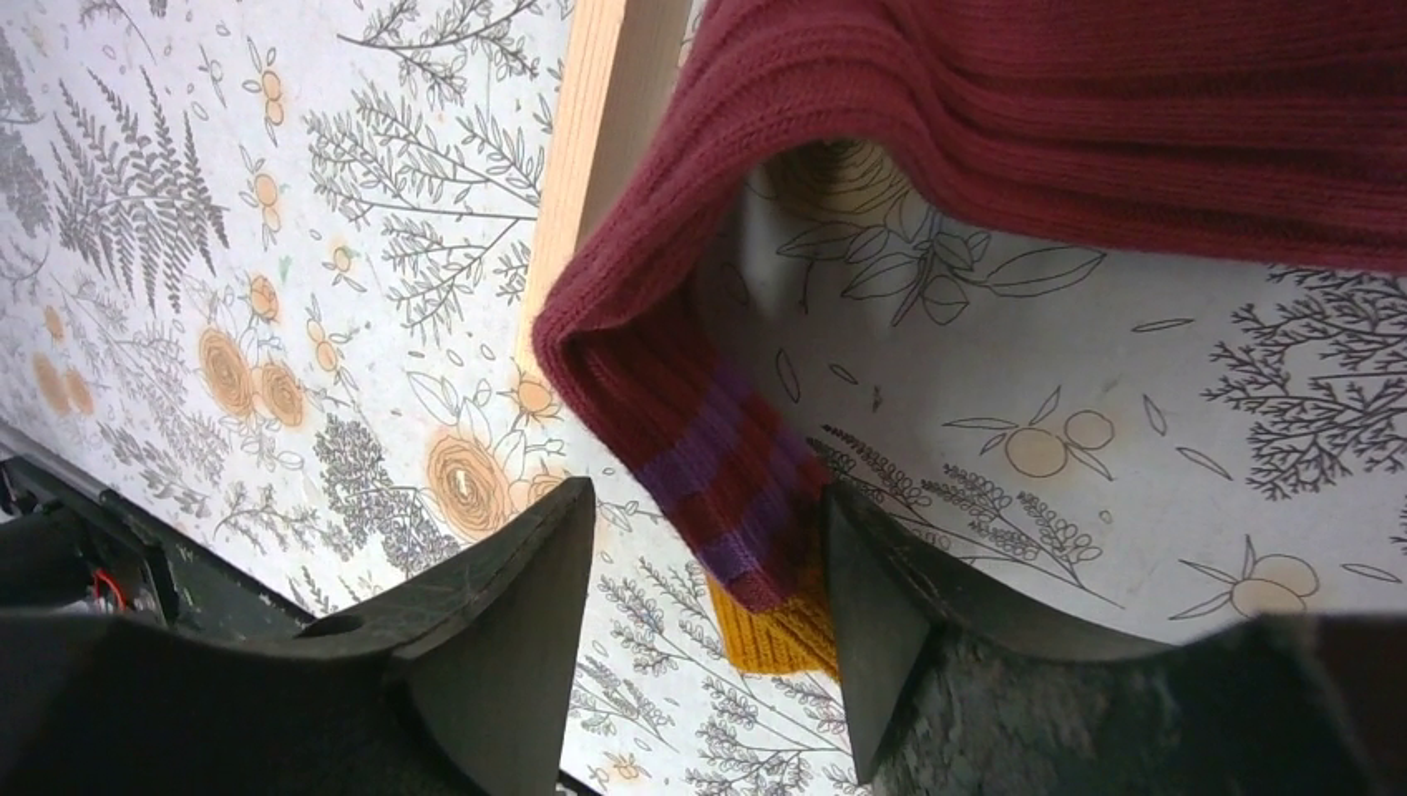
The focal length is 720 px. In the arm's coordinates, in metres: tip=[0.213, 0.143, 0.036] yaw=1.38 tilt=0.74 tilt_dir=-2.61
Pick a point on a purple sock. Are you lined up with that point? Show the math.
Purple sock: pixel (730, 481)
Going straight down, the gripper lands at: (706, 494)
Offset right in the picture ≈ 0.009 m
Offset up in the picture ≈ 0.007 m
Picture right, in the arm's axes = (cos(yaw), sin(yaw)) = (cos(1.38), sin(1.38)) = (0.190, 0.982)
Picture up, in the arm's axes = (-sin(yaw), cos(yaw)) = (-0.982, 0.190)
Move = offset right × picture right + offset up × picture up = 0.009 × (0.190, 0.982) + 0.007 × (-0.982, 0.190) = (-0.005, 0.010) m
Goal = tip + move = (0.213, 0.143) + (-0.005, 0.010) = (0.208, 0.153) m
Length of the move = √((-0.005)² + 0.010²) = 0.011 m
Lined up (within 0.02 m)? 0.011 < 0.02, so yes
